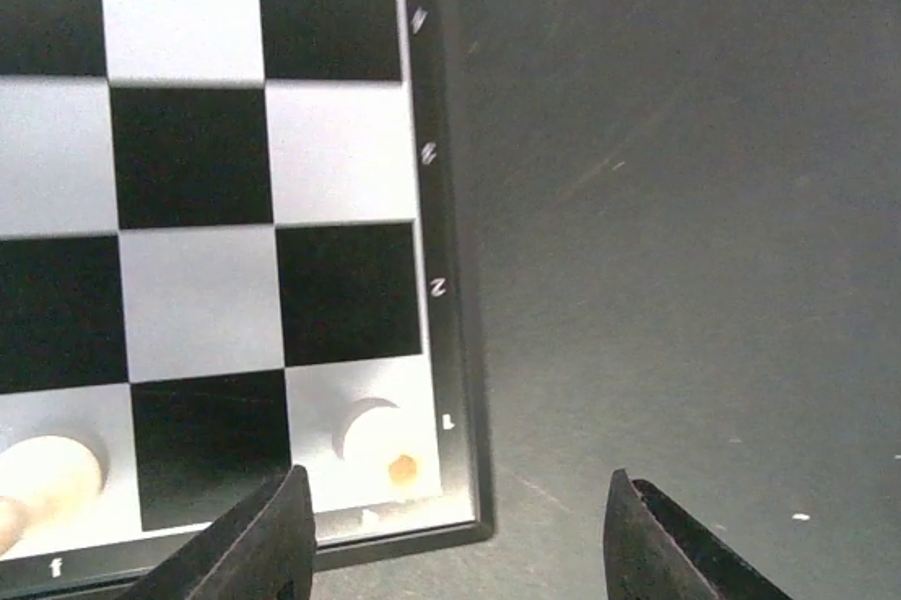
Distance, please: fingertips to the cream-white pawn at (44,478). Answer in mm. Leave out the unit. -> 80
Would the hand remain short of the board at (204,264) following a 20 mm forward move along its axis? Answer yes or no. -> yes
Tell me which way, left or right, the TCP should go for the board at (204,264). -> left
